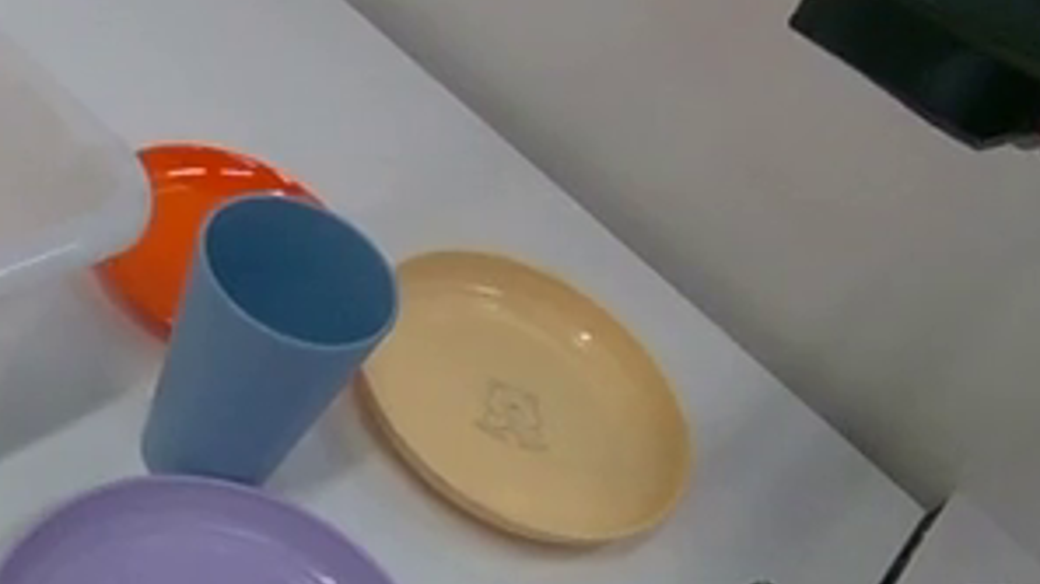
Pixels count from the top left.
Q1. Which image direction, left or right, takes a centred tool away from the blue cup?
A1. right

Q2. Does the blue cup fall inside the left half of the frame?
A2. yes

